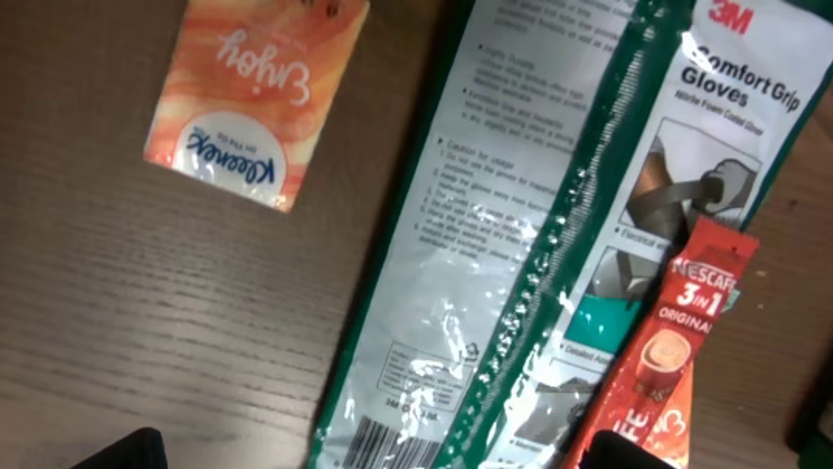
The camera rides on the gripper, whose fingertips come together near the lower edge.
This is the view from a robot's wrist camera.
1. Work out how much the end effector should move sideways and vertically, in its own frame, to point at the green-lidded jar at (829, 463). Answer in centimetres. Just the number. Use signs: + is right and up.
[23.7, -12.5]
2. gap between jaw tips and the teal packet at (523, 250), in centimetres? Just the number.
11.8
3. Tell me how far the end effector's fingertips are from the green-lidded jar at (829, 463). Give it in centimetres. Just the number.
29.3
